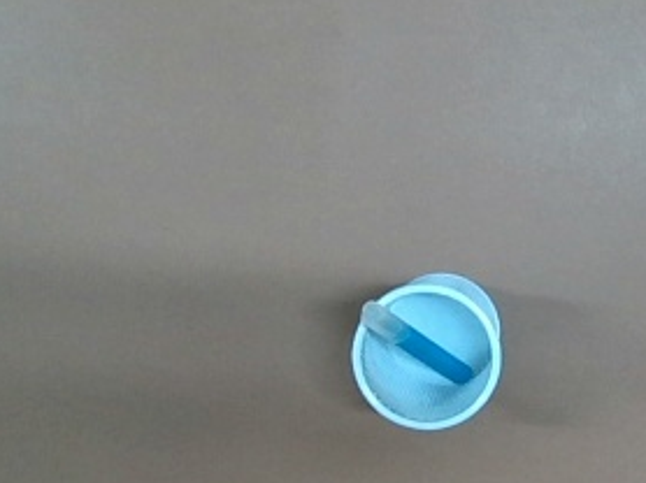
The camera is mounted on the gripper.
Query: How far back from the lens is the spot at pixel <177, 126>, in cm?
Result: 65.7 cm
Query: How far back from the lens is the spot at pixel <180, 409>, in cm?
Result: 67.4 cm
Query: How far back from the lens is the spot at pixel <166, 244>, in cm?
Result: 66.6 cm
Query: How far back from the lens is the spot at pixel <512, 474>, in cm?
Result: 62.7 cm
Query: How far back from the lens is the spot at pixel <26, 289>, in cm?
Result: 69.0 cm
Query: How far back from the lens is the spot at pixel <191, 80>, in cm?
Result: 65.2 cm
